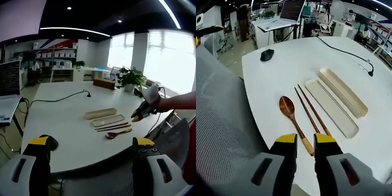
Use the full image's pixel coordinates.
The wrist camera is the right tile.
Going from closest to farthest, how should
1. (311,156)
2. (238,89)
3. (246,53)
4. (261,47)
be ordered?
(311,156), (238,89), (261,47), (246,53)

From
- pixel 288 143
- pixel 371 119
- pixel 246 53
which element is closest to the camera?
pixel 288 143

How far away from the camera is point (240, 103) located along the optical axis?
0.309 metres

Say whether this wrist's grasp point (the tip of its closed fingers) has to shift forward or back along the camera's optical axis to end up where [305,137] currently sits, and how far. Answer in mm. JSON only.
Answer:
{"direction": "forward", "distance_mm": 78}

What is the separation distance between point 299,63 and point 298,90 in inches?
6.24

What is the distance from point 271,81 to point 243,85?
0.625ft

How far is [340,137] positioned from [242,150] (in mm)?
287

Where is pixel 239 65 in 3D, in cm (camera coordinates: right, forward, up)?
(-144.5, 178.5, 81.9)

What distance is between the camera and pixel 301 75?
33.2 centimetres

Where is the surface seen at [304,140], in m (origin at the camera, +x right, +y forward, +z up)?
(0.023, 0.202, -0.108)

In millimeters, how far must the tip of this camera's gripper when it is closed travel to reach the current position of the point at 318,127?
109

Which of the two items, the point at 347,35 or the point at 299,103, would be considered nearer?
the point at 299,103

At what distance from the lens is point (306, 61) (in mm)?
384

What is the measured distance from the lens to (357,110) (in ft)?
0.775

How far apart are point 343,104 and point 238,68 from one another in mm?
2236

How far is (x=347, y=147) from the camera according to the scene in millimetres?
183

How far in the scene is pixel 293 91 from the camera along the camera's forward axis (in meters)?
0.291

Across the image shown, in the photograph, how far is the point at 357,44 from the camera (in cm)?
65.0

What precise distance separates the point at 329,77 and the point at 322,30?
2.363 m

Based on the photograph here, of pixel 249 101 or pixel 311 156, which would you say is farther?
pixel 249 101

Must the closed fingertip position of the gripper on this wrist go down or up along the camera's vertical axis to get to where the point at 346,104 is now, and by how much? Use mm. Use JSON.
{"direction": "up", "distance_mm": 29}

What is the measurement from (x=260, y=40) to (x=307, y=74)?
7.004 ft

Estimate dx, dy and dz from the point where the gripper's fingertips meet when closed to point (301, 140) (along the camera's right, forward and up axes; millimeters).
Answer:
(-9, 79, -59)

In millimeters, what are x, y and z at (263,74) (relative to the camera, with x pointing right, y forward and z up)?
(-129, 337, 95)

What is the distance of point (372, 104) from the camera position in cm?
25.3

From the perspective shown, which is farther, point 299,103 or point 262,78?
point 262,78

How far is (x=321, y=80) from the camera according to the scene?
1.033ft
